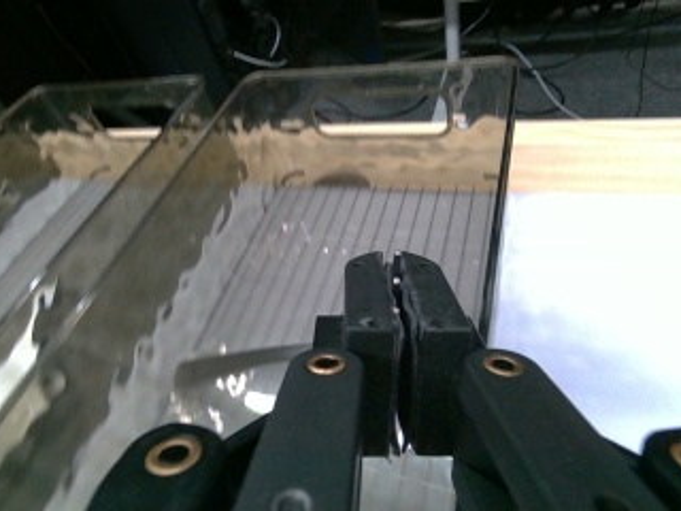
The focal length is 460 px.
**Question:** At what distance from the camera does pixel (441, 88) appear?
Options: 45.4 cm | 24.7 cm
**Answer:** 24.7 cm

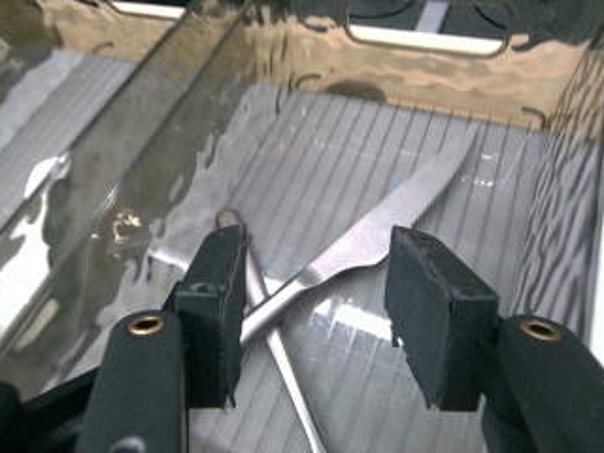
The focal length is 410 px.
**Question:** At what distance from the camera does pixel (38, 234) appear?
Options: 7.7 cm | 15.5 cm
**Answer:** 15.5 cm

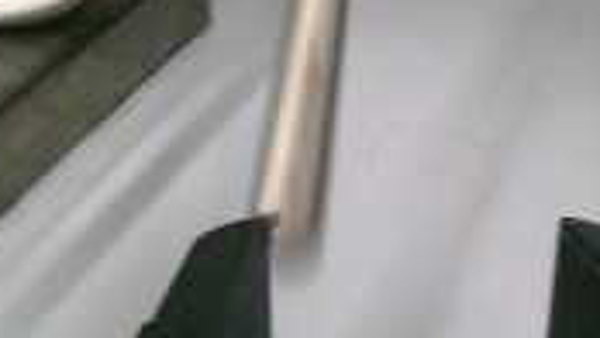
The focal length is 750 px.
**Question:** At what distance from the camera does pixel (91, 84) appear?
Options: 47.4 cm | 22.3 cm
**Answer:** 22.3 cm

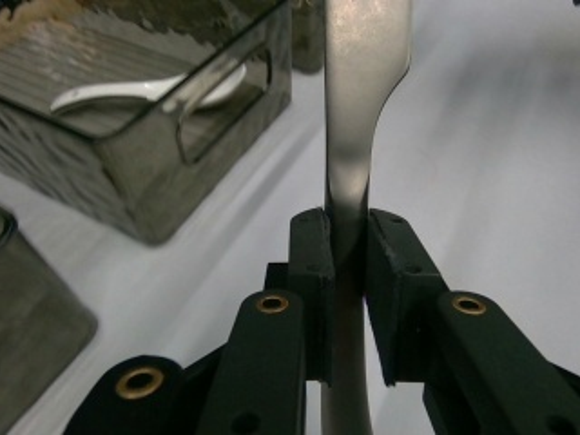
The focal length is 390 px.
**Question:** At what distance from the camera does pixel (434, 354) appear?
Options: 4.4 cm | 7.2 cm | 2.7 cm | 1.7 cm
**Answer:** 7.2 cm

